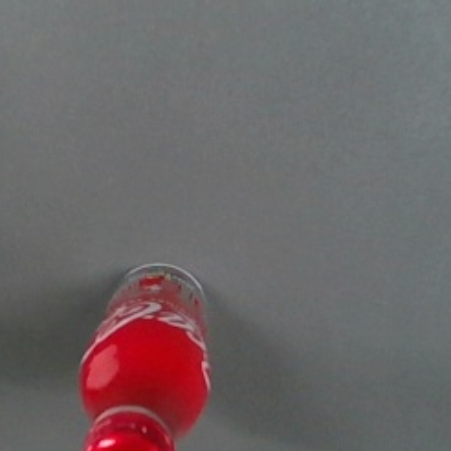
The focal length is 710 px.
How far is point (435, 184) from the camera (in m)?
0.370
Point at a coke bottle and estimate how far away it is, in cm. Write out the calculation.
Position in the image: (143, 362)
Edge pixels: (81, 390), (208, 390)
Size in pixels = 208 - 81 = 127 px
Real size ≈ 4.8 cm
Depth = focal length · real size / size in pixels = 710 · 4.8 / 127 = 26.8 cm
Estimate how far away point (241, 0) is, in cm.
35.8
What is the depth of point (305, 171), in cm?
37.3
